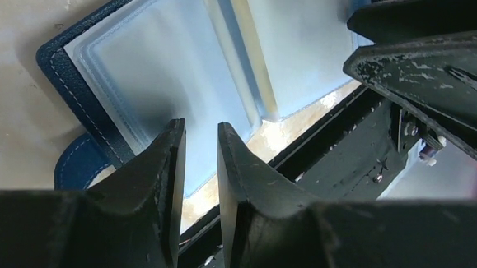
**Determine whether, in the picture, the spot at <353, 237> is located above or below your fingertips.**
below

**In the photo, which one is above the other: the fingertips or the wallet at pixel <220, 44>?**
the wallet at pixel <220, 44>

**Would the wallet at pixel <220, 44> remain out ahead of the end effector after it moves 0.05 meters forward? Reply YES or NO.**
NO

